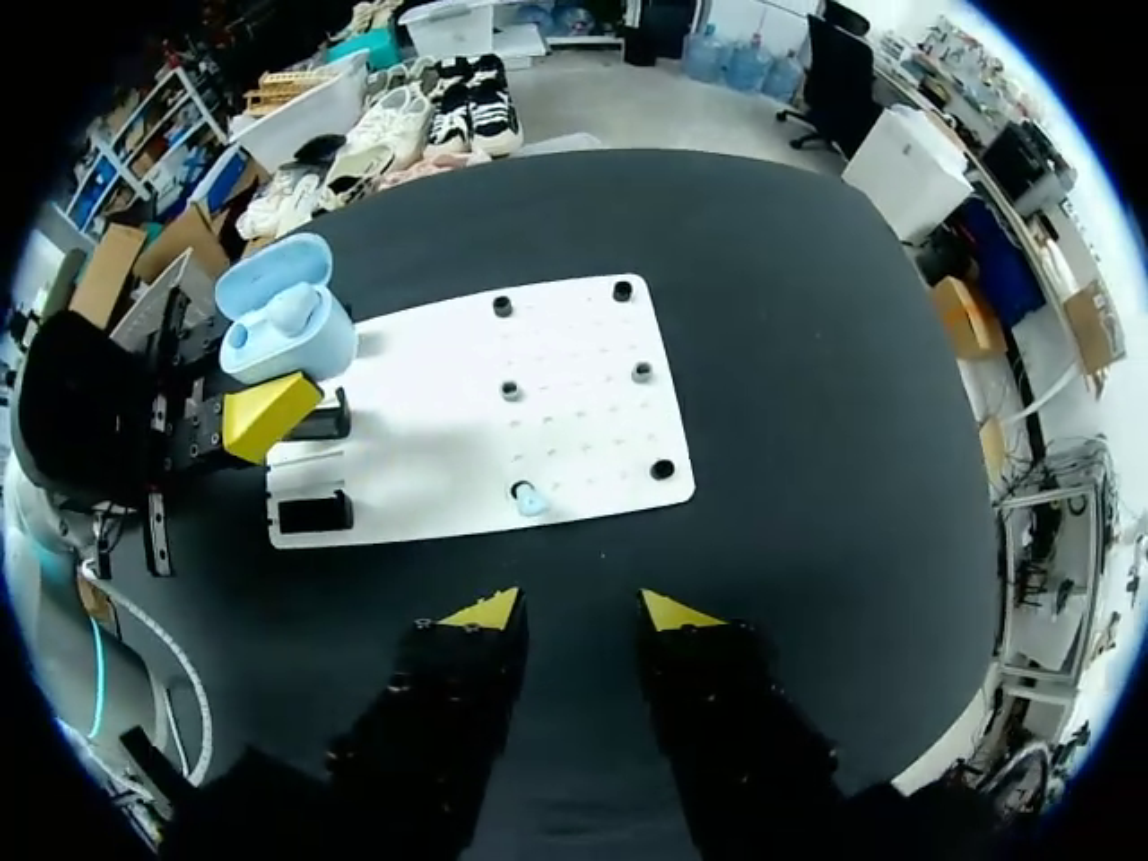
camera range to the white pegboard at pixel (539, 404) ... 8.8 inches
